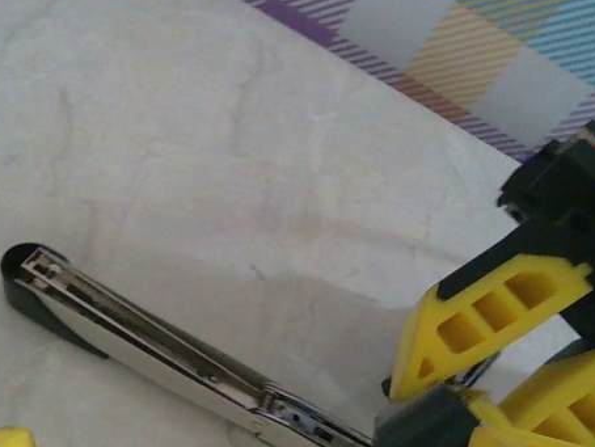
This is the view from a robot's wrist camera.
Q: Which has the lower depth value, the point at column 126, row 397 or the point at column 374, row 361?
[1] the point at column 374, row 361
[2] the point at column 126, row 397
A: [2]
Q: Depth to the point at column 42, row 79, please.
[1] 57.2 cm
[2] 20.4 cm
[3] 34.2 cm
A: [3]
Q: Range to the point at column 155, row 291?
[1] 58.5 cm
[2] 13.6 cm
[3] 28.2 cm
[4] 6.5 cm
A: [3]
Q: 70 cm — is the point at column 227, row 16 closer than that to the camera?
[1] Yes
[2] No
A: [1]
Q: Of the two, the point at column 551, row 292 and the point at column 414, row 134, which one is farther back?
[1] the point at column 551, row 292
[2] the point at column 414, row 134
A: [2]
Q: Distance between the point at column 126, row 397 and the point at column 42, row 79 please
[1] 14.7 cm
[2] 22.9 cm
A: [2]
